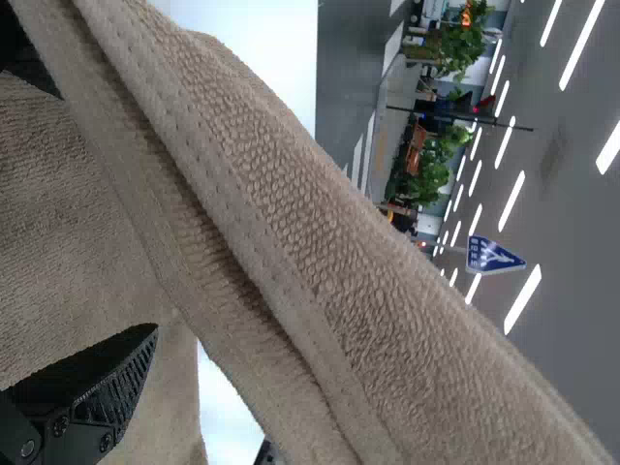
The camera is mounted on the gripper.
(1) I'm wondering how far the spot at x=595, y=170 is from the spot at x=585, y=136. Measure in feet.
Solution: 2.2
(2) Camera-to-spot at x=555, y=80 range in feet?
Solution: 19.2
(3) Estimate depth: the spot at x=595, y=170. Measure in feet.
Solution: 13.0
(4) Compute the depth of the spot at x=602, y=232 in camera coordinates. Measure in feet.
Solution: 11.7
(5) What's the camera-distance offset of the spot at x=564, y=147 beyond the spot at x=545, y=363 in feet?
Solution: 2.8
(6) I'd like to know the distance between the spot at x=555, y=80 and the spot at x=571, y=180. Measure in feet.
Solution: 7.6
(7) What's the z-distance of the spot at x=571, y=180 from the camera in feet?
Solution: 14.7
(8) How far off is the spot at x=585, y=136 from whoever took this picture in feet?
Solution: 14.4
